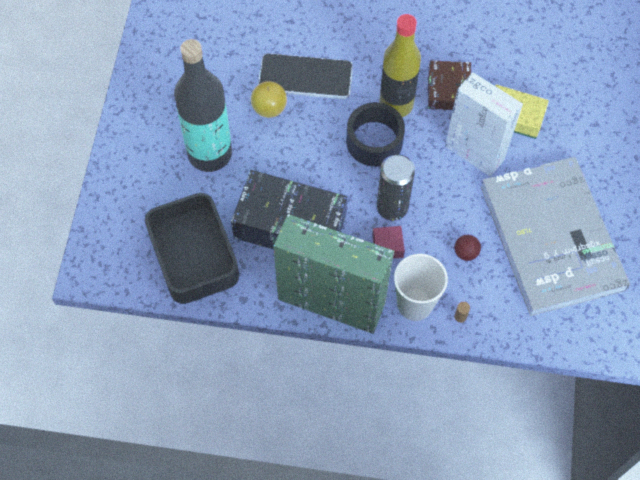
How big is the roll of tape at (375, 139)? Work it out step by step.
Physical span: about 10.7 cm
Edge pixels: (375, 102), (375, 166)
Span in the image = 166 - 102 = 64 px
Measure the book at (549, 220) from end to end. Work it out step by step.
Physical span: about 23.9 cm
Edge pixels: (529, 168), (581, 302)
Span in the image = sqrt((581 - 529)^2 + (302 - 168)^2) = 144 px
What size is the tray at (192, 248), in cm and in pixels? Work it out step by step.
Physical span: about 16.3 cm
Edge pixels: (176, 200), (209, 295)
Span in the image = sqrt((209 - 176)^2 + (295 - 200)^2) = 101 px
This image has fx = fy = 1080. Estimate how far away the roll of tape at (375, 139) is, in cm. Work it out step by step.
Depth = focal length * physical span / span in the image = 1080 * 10.7 / 64 = 180.6 cm
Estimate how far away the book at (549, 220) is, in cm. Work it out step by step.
Depth = focal length * physical span / span in the image = 1080 * 23.9 / 144 = 179.2 cm
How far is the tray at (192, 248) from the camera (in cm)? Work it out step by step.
Depth = focal length * physical span / span in the image = 1080 * 16.3 / 101 = 174.3 cm
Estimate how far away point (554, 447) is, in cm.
255.8
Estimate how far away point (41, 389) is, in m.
2.612
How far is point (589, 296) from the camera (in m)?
1.684
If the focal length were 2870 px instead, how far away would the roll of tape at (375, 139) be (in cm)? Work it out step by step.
Depth = focal length * physical span / span in the image = 2870 * 10.7 / 64 = 479.8 cm
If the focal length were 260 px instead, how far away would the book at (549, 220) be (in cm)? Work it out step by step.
Depth = focal length * physical span / span in the image = 260 * 23.9 / 144 = 43.2 cm
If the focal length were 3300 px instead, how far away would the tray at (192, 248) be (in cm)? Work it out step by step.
Depth = focal length * physical span / span in the image = 3300 * 16.3 / 101 = 532.6 cm
